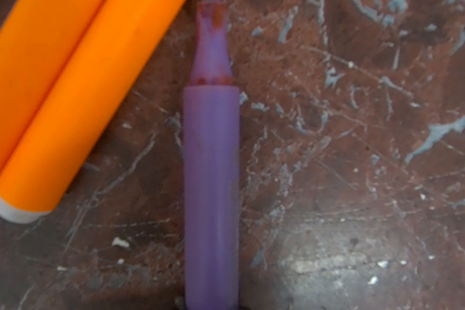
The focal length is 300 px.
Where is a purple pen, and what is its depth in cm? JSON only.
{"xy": [210, 144], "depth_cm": 7.6}
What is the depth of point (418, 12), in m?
0.087
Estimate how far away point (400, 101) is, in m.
0.090
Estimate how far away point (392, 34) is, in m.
0.087
